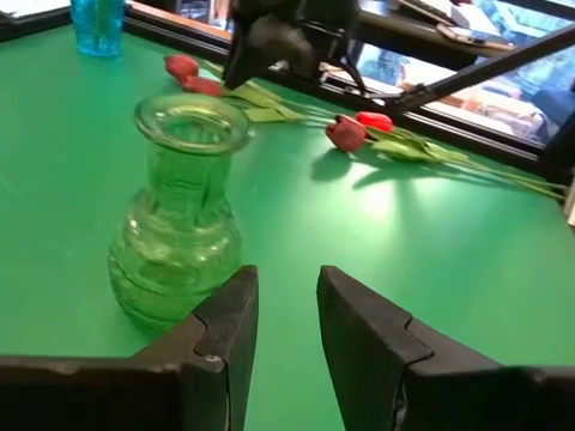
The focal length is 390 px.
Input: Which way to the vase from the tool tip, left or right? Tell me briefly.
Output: Hmm, left.
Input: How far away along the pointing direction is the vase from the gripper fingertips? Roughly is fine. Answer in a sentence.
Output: It's 0.07 metres.
